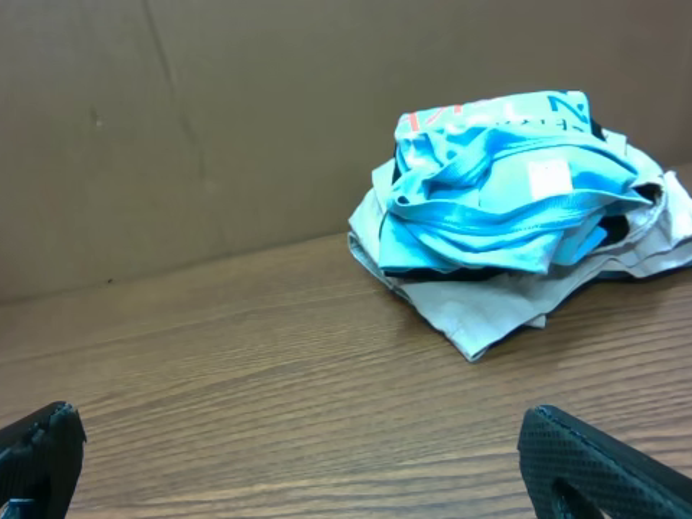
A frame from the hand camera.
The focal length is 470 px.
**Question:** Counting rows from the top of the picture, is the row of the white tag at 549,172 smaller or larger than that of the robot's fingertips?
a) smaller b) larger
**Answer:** a) smaller

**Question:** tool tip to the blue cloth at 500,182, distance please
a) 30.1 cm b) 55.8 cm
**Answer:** a) 30.1 cm

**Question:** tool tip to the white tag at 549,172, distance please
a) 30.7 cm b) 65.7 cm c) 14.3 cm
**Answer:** a) 30.7 cm

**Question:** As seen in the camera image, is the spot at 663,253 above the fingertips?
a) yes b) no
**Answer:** a) yes

